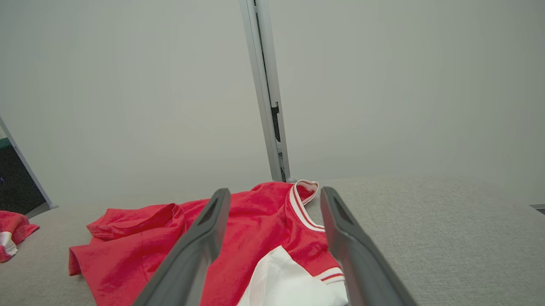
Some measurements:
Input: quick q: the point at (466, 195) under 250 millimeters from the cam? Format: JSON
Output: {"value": false}
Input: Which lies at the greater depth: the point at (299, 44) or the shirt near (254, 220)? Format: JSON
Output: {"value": "point at (299, 44)"}
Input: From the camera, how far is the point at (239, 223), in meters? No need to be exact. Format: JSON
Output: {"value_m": 0.32}
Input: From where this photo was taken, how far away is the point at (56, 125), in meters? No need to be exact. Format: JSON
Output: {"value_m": 0.76}
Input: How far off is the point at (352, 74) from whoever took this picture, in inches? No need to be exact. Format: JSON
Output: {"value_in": 25}
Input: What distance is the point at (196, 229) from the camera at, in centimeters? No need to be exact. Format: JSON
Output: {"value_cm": 8}
